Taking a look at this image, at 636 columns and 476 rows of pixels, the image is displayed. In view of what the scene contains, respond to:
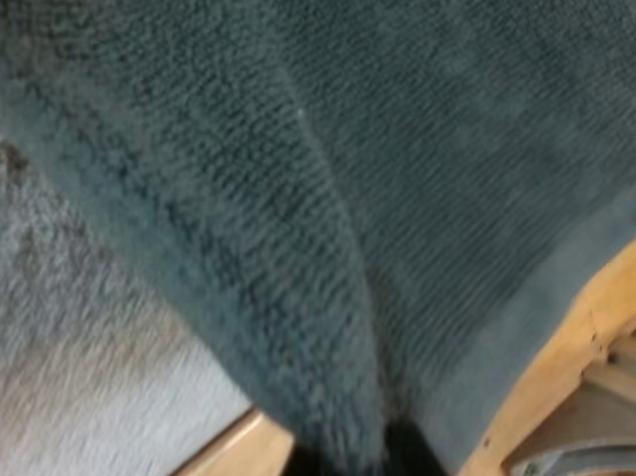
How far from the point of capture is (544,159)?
0.15m

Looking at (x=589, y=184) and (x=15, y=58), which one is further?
(x=589, y=184)

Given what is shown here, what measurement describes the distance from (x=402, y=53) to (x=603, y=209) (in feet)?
0.21

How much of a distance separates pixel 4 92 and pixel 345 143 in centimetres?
5.7

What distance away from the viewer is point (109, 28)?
10.3 cm

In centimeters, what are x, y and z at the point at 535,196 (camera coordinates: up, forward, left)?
(0.9, 14.9, -4.6)

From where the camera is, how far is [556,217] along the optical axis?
0.15 metres

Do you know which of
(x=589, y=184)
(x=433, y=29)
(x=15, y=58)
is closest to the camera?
(x=15, y=58)

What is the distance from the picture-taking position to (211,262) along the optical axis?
0.10m

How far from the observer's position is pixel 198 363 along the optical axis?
7.48 inches

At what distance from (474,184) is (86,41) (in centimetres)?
7.8

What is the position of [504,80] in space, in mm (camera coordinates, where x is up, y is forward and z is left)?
(32, 142, -38)

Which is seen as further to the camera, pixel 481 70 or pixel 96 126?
pixel 481 70

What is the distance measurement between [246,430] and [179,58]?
128 mm

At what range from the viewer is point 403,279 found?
0.14 metres

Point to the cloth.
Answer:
(324,268)

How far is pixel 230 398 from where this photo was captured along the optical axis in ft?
0.65

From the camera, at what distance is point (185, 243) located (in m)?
0.10
